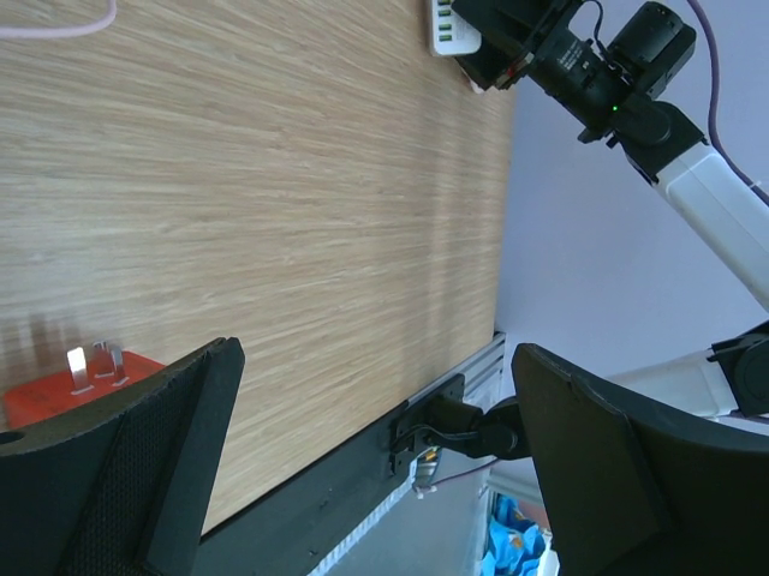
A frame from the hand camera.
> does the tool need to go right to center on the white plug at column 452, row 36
Yes
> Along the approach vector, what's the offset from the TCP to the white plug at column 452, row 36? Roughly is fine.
0.43 meters
